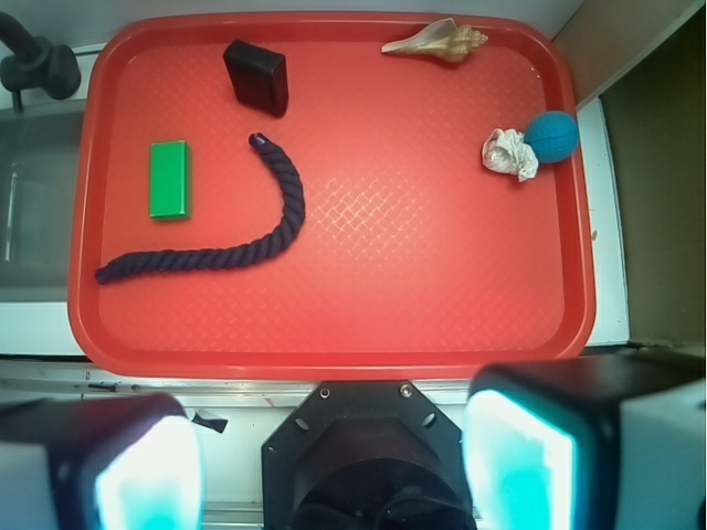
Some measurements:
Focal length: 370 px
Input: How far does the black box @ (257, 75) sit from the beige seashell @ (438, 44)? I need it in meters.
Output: Straight line: 0.156 m.
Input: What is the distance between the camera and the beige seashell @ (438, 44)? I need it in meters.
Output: That's 0.300 m.
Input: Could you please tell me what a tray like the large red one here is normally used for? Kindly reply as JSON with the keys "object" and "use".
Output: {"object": "red tray", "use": "carrying or holding items such as food and dishes"}
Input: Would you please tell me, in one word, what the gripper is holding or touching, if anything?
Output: Nothing
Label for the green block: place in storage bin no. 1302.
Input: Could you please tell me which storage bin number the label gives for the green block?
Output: Storage bin no. 1302
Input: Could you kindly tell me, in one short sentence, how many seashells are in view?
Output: There is one seashell in view.
